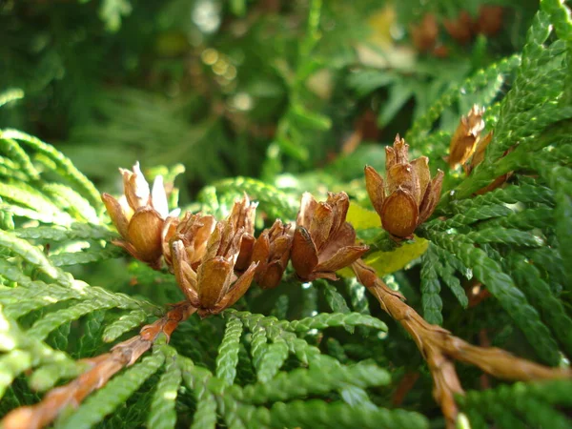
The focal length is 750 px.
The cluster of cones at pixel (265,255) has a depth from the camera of 8.2 centimeters.
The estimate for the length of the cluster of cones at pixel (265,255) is 3.5 centimeters.
